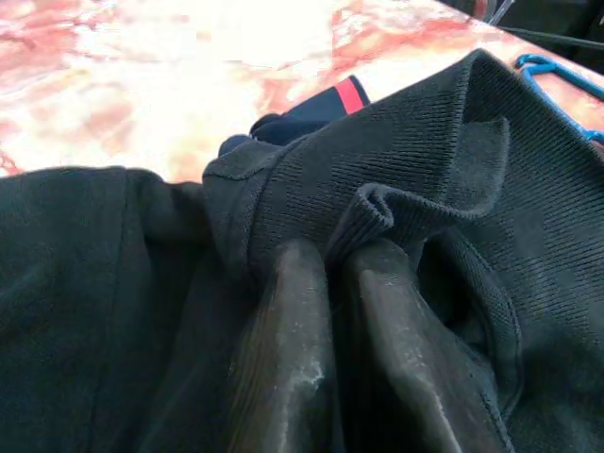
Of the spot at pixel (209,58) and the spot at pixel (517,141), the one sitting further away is the spot at pixel (209,58).
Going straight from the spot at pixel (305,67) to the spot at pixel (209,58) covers 0.102 meters.
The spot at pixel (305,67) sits 0.377 meters from the camera.
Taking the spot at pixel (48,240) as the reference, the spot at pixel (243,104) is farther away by 0.229 meters.
